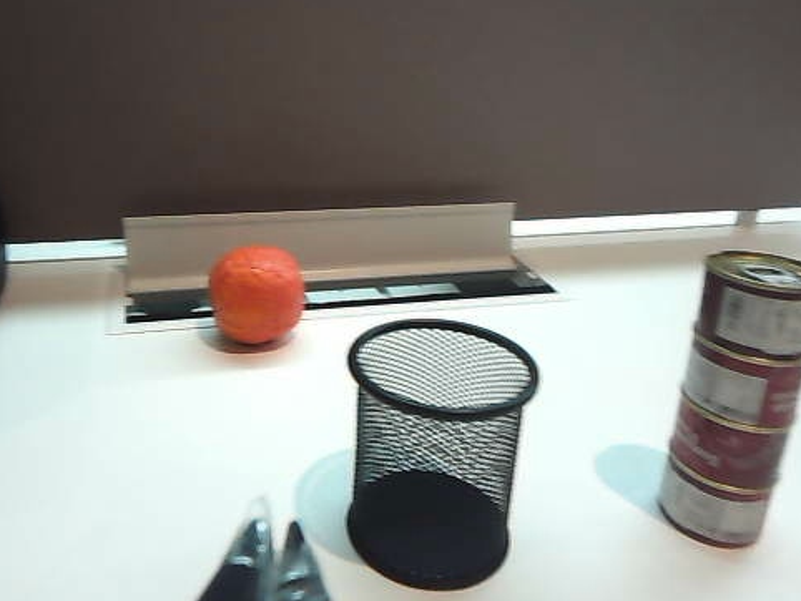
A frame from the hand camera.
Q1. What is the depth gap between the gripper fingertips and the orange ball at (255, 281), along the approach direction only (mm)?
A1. About 384mm

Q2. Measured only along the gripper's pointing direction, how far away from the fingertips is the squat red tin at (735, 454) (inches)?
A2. About 8.3in

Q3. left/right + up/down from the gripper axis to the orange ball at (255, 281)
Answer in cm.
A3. 5.7cm to the left; 19.5cm down

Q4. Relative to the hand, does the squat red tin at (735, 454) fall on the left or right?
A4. Right

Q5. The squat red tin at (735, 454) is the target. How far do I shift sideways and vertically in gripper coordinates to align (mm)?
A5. 196mm to the right; 186mm down

